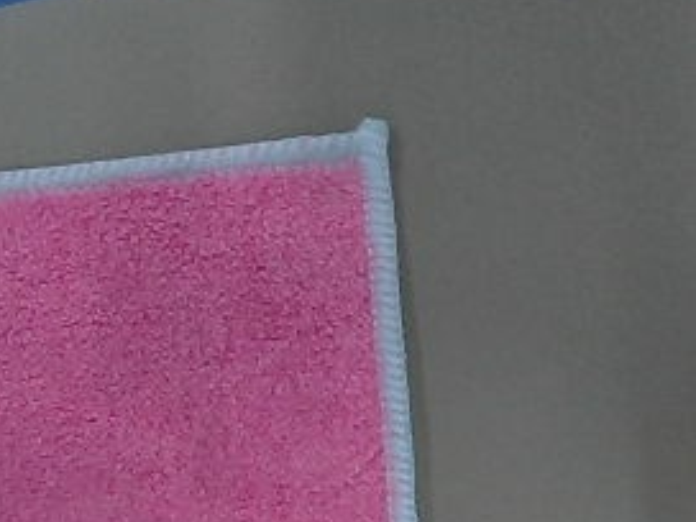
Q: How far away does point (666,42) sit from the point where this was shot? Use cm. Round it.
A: 24 centimetres
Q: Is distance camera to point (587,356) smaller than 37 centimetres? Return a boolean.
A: true
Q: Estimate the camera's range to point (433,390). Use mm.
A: 257 millimetres
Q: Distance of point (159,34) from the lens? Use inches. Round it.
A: 11 inches
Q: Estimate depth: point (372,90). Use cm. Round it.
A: 26 centimetres
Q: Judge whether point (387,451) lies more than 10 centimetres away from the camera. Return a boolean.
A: true
